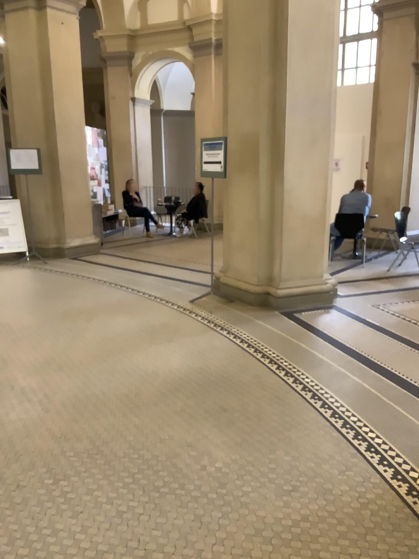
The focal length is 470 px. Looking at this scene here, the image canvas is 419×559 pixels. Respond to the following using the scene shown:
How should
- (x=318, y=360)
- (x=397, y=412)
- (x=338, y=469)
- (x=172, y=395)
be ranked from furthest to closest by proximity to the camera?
1. (x=318, y=360)
2. (x=172, y=395)
3. (x=397, y=412)
4. (x=338, y=469)

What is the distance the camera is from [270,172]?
16.3 ft

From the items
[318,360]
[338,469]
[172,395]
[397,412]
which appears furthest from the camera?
[318,360]

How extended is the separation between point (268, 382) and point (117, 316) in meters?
2.00

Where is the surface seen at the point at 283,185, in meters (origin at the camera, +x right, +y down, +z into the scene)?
(0.76, -0.95, 4.84)

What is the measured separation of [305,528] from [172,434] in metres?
0.97

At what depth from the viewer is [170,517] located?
2.11 metres

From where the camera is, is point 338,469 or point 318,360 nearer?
point 338,469

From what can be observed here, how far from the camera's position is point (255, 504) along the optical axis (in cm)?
219

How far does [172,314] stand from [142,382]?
1526 mm

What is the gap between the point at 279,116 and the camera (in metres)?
4.81

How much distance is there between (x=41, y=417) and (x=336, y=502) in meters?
1.82

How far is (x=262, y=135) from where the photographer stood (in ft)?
16.3

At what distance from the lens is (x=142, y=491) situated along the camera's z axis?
2279mm

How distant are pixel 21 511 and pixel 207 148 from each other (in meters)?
3.75

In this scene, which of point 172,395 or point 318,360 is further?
point 318,360

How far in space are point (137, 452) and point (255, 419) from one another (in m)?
0.76

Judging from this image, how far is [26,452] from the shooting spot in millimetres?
2594

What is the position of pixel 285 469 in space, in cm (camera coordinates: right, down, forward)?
(39, 99, 243)

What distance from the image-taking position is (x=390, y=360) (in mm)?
3746

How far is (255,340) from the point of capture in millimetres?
4203

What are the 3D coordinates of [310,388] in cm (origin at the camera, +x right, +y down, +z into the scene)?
(70, 78, 330)

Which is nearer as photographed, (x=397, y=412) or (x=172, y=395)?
(x=397, y=412)
